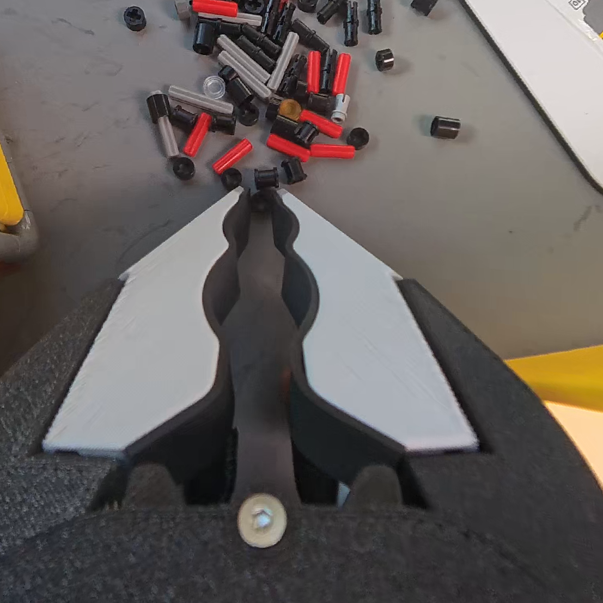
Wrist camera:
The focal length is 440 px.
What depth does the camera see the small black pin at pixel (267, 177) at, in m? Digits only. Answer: 0.145
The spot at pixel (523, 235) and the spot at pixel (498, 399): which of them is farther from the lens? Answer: spot at pixel (523, 235)
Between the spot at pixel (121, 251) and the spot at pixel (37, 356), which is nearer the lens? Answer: spot at pixel (37, 356)
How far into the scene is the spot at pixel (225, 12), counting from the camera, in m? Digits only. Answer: 0.141
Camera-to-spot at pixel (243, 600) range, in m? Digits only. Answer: 0.050
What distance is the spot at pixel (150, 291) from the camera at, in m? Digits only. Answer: 0.090
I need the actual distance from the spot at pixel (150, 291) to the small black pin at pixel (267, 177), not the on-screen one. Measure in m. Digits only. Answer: 0.072
